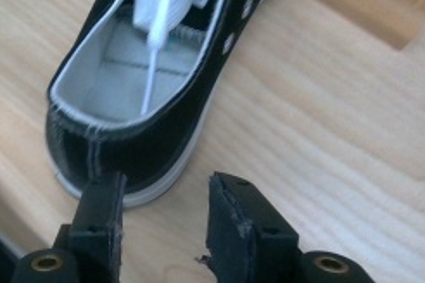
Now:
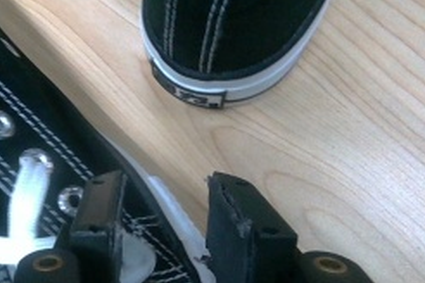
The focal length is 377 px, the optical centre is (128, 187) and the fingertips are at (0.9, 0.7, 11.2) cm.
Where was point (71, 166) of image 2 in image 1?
out of view
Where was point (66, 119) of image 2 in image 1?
out of view
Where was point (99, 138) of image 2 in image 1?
[5, 252]
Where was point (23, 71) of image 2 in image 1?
out of view
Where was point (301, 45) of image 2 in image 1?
[187, 152]
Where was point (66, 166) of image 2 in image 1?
out of view
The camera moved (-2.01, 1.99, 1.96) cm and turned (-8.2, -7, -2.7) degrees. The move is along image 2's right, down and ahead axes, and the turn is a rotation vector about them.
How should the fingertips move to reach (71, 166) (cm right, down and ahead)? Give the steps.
Same point in image 1: out of view, so can't triangulate
Estimated depth ≈ 11.9 cm
Right of the camera = (x - centre x) × depth / focal length = (71 - 128) × 11.9 / 377 = -1.8 cm
Down from the camera = (y - centre y) × depth / focal length = (166 - 187) × 11.9 / 377 = -0.7 cm
From the fingertips = (right, down, depth) - fingertips = (-1.8, -0.7, 11.9) - (0.9, 0.7, 11.2) = (-2.7, -1.4, 0.7) cm
Would the fingertips close on that exact spot? maybe
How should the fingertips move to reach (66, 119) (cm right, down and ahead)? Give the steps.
Same point in image 1: out of view, so can't triangulate
Estimated depth ≈ 12.7 cm
Right of the camera = (x - centre x) × depth / focal length = (66 - 128) × 12.7 / 377 = -2.1 cm
Down from the camera = (y - centre y) × depth / focal length = (119 - 187) × 12.7 / 377 = -2.3 cm
From the fingertips = (right, down, depth) - fingertips = (-2.1, -2.3, 12.7) - (0.9, 0.7, 11.2) = (-3.0, -3.0, 1.5) cm
Would the fingertips close on that exact spot? no
